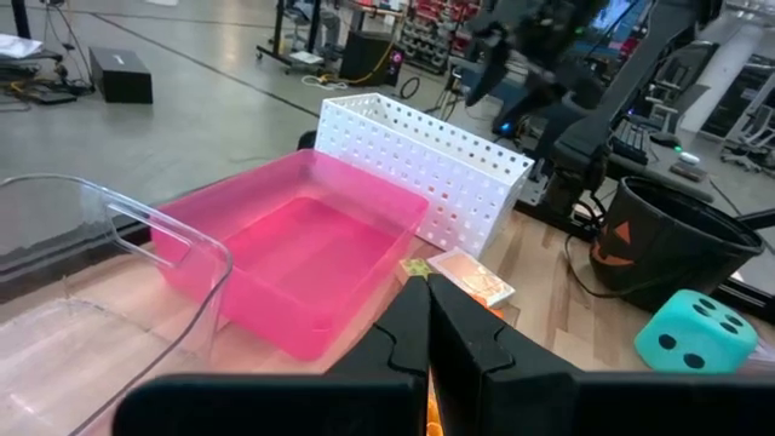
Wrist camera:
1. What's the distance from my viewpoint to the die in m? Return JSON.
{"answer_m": 0.397}
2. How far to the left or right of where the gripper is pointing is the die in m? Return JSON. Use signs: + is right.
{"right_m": 0.303}
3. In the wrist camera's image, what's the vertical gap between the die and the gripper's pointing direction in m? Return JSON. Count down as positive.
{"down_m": 0.192}
